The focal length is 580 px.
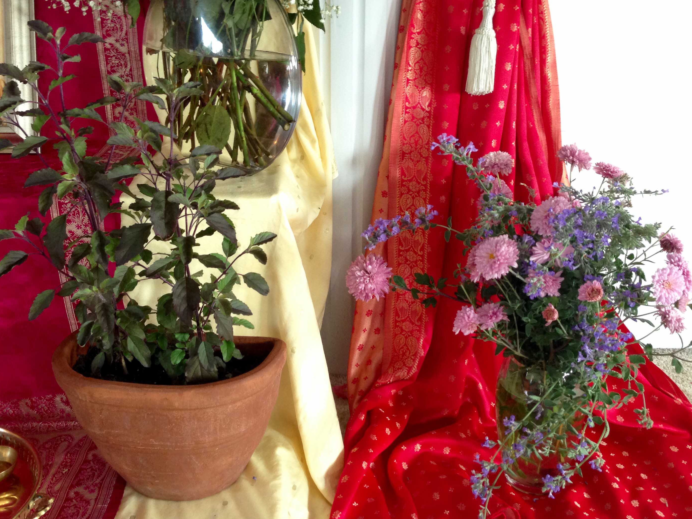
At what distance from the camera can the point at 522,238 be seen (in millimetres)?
1062

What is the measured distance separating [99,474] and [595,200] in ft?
3.57

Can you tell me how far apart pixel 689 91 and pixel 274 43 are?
3.91ft

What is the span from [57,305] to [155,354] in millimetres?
271

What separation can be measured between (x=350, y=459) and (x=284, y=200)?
1.90ft

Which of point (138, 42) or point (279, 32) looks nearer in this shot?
point (279, 32)

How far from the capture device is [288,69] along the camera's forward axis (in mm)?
1122

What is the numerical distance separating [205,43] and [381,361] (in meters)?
0.92

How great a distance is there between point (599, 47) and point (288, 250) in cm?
103

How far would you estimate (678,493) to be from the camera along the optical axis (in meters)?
1.20

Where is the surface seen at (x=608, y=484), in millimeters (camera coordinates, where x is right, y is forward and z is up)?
(555, 1215, -475)

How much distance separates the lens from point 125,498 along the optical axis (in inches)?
43.5

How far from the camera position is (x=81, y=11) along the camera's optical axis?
1.41 metres

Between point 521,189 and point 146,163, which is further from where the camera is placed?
point 521,189

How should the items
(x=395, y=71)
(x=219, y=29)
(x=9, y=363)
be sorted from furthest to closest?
(x=395, y=71)
(x=9, y=363)
(x=219, y=29)

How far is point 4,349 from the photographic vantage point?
47.6 inches

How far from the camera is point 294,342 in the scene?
3.89ft

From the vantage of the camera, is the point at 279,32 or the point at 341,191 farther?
the point at 341,191

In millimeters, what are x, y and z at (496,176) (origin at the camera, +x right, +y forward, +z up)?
(326, 1248, 179)

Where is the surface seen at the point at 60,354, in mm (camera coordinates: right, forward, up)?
(-497, 1038, -166)

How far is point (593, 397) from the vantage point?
1.03 m

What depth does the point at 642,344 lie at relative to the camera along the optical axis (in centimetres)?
110

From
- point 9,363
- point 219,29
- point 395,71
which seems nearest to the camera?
point 219,29
